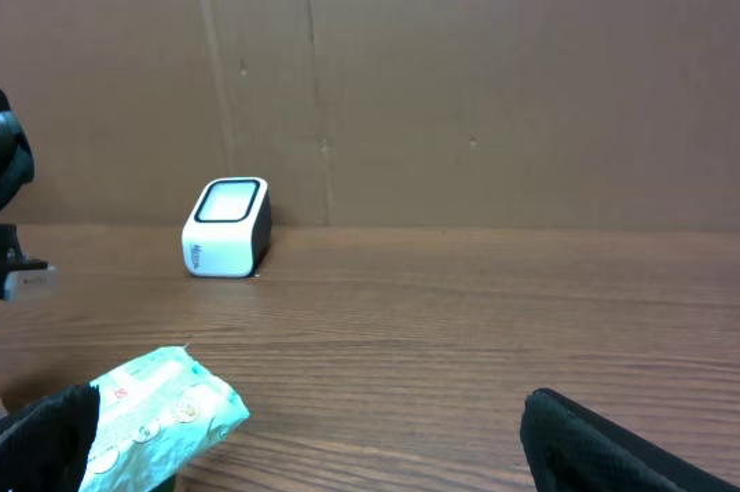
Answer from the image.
If the gripper moved sideways into the pale green packet located at <172, 410>, which side of the gripper, left or right, would lead into the contact, as the camera sees it?
left
If an object at the centre and the pale green packet located at <172, 410> were listed from right to left, would the pale green packet located at <172, 410> be listed before or after the centre object?
after
